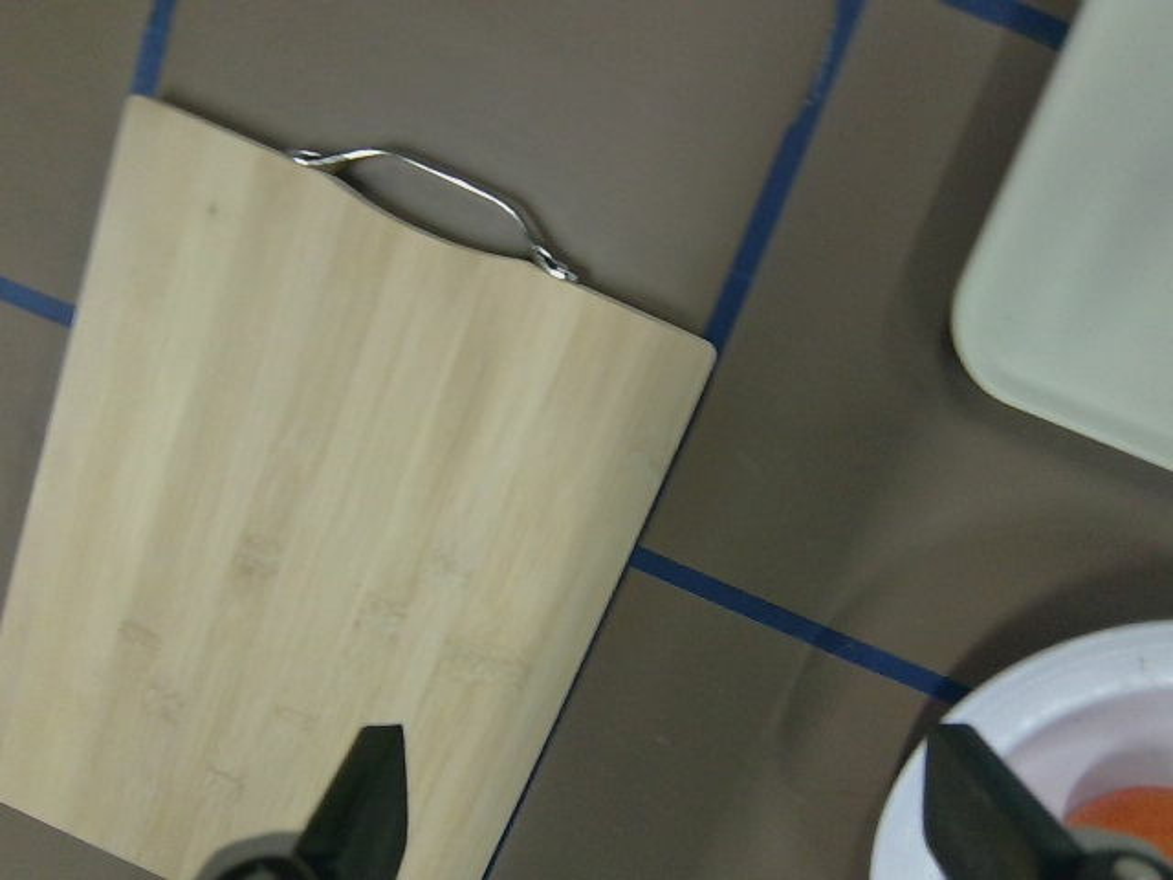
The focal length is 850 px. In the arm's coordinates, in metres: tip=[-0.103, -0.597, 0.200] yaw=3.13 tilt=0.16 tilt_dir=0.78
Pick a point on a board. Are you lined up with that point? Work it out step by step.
Board: pixel (356, 457)
Where the gripper would land: (674, 477)
Error right in the image ≈ -0.134 m
Error up in the image ≈ 0.007 m
Image right, in the arm's axes = (cos(yaw), sin(yaw)) = (cos(3.13), sin(3.13)) = (-1.000, 0.012)
Image up, in the arm's axes = (-sin(yaw), cos(yaw)) = (-0.012, -1.000)
Move = error right × image right + error up × image up = -0.134 × (-1.000, 0.012) + 0.007 × (-0.012, -1.000) = (0.134, -0.009) m
New position = tip + move = (-0.103, -0.597) + (0.134, -0.009) = (0.031, -0.606) m
Length of the move = √(0.134² + (-0.009)²) = 0.134 m
Lined up (within 0.02 m)? 0.134 ≥ 0.02, so no
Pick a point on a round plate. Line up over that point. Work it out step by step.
Round plate: pixel (1076, 715)
Where the gripper would land: (674, 477)
Error right in the image ≈ 0.160 m
Error up in the image ≈ -0.090 m
Image right, in the arm's axes = (cos(yaw), sin(yaw)) = (cos(3.13), sin(3.13)) = (-1.000, 0.012)
Image up, in the arm's axes = (-sin(yaw), cos(yaw)) = (-0.012, -1.000)
Move = error right × image right + error up × image up = 0.160 × (-1.000, 0.012) + (-0.090) × (-0.012, -1.000) = (-0.159, 0.092) m
New position = tip + move = (-0.103, -0.597) + (-0.159, 0.092) = (-0.262, -0.505) m
Length of the move = √((-0.159)² + 0.092²) = 0.184 m
Lined up already (within 0.02 m)? 0.184 ≥ 0.02, so no
